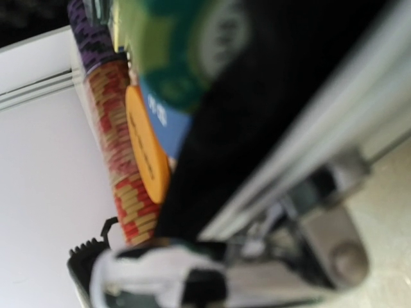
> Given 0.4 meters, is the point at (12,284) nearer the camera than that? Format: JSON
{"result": false}
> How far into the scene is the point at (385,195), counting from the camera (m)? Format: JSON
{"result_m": 0.098}
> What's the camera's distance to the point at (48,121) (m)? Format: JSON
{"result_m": 0.752}
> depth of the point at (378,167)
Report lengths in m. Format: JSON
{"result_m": 0.097}
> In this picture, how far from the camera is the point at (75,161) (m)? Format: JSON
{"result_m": 0.752}
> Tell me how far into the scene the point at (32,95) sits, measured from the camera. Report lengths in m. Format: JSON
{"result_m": 0.734}
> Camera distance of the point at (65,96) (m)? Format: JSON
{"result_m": 0.777}
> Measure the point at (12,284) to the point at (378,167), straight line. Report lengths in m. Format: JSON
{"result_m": 0.791}
